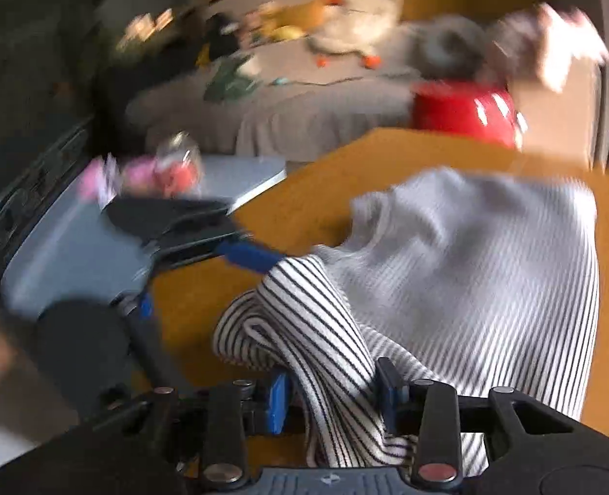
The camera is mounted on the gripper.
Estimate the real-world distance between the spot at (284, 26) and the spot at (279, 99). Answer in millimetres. Roughly 850 millimetres.
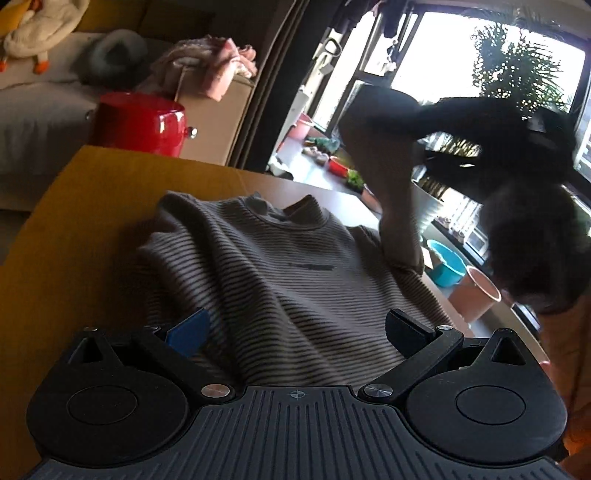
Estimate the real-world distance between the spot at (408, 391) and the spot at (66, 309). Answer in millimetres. Roughly 206 millimetres.
